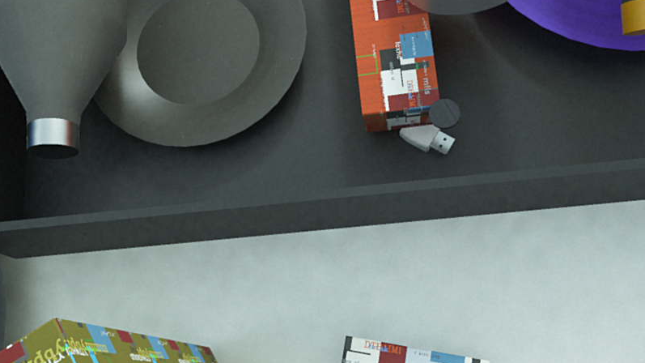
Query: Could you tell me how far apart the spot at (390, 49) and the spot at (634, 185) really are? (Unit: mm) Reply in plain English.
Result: roughly 160mm
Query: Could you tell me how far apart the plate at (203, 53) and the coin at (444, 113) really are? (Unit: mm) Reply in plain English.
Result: roughly 183mm
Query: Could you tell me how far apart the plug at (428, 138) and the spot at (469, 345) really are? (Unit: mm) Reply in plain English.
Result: roughly 130mm
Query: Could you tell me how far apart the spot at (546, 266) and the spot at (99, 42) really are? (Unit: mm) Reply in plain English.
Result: roughly 306mm
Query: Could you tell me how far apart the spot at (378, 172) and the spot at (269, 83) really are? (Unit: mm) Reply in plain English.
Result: roughly 95mm
